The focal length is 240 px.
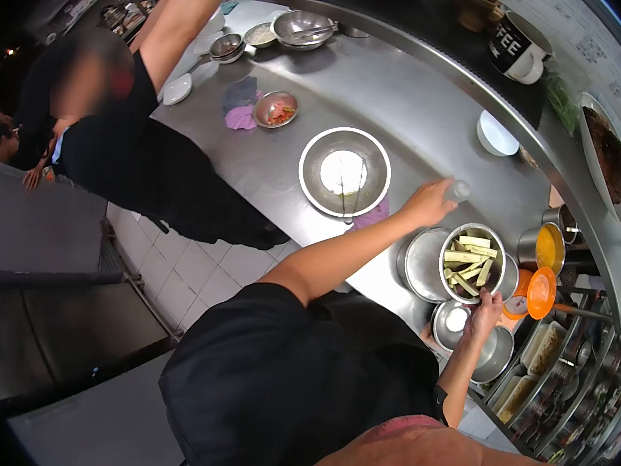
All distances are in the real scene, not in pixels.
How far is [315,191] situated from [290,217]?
12.6 centimetres

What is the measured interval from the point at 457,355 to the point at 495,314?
121 mm

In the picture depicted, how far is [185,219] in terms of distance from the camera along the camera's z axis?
69.3 centimetres

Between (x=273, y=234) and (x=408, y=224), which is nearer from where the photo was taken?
(x=408, y=224)

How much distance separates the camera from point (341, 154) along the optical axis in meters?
0.665

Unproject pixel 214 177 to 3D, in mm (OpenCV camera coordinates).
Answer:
(-302, -173, 689)

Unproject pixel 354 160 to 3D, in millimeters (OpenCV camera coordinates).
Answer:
(127, -211, 663)

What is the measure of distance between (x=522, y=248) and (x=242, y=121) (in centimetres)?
112.5

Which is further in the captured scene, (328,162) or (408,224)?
(328,162)

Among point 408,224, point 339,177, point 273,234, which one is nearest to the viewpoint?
point 408,224

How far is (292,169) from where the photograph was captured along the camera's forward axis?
737mm

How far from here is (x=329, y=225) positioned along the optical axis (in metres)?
0.709

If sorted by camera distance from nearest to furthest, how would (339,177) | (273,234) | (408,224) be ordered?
1. (408,224)
2. (339,177)
3. (273,234)

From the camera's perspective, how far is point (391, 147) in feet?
2.301

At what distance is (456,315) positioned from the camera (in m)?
0.602

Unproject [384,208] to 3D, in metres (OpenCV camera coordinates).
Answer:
(0.216, -0.073, 0.672)

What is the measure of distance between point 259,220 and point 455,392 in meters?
0.928

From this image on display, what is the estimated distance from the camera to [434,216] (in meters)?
0.408

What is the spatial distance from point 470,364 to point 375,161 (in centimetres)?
56.3

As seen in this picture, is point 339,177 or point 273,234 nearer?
point 339,177

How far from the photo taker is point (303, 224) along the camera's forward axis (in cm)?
71.3

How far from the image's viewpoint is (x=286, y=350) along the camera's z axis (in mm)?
199

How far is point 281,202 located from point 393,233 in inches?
15.95
